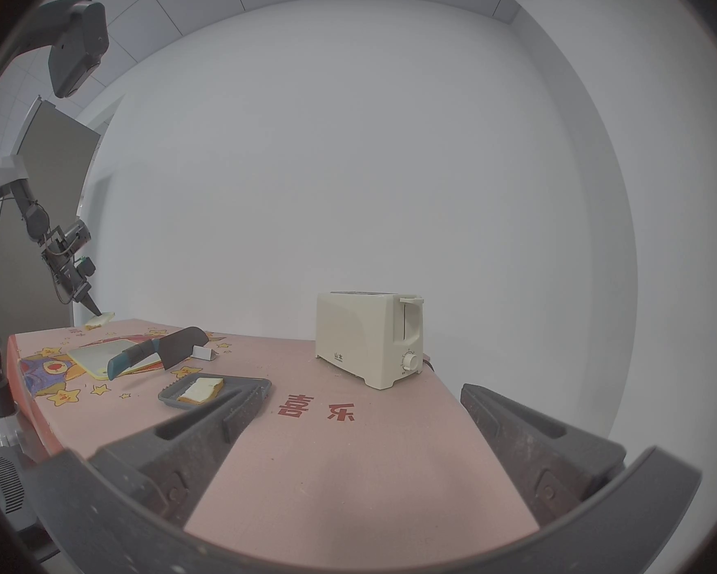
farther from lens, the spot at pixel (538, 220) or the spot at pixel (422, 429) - The spot at pixel (538, 220)
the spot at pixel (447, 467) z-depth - 0.165 m
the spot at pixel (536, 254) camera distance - 0.666 m
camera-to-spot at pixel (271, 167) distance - 0.681 m
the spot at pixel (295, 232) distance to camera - 0.677 m
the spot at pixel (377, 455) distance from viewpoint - 0.190 m
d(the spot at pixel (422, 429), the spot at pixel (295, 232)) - 0.639 m
